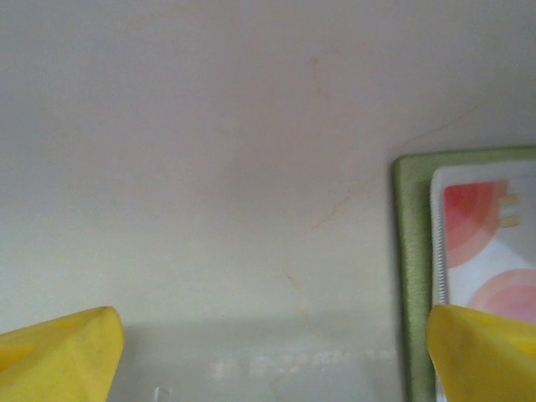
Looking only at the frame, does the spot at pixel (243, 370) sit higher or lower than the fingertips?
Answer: lower
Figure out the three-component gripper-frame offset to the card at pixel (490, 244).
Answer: 0.084 m to the right, 0.002 m up, 0.038 m forward
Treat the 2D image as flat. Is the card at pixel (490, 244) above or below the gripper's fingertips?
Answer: above
